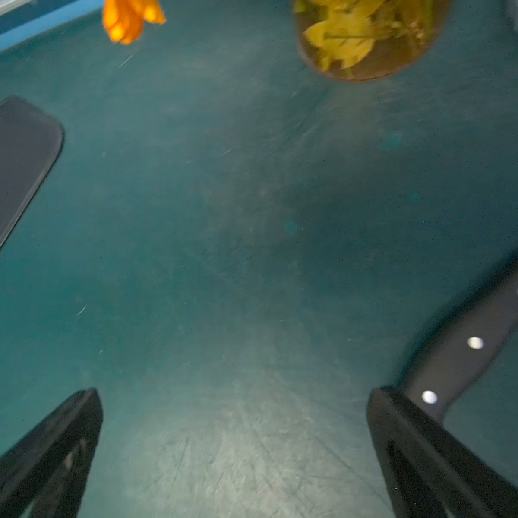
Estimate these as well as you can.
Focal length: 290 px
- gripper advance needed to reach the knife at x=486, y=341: 0.10 metres.
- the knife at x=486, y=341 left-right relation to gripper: Right.
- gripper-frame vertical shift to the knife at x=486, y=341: 0.06 metres down.
